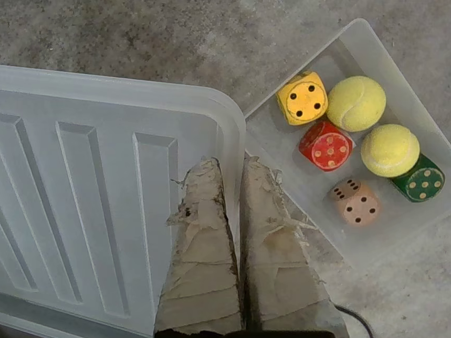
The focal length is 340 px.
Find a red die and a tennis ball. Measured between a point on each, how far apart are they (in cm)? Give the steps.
Red die: at (326, 146), depth: about 39.7 cm
Tennis ball: at (357, 97), depth: about 36.9 cm
Offset across the image: about 5.5 cm
Depth offset = 39.7 - 36.9 = 2.8 cm
Straight-line distance = sqrt(offset across the image^2 + depth offset^2) = sqrt(5.5^2 + 2.8^2) = 6.2 cm
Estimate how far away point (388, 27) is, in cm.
39.1
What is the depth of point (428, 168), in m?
0.406
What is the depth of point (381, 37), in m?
0.395
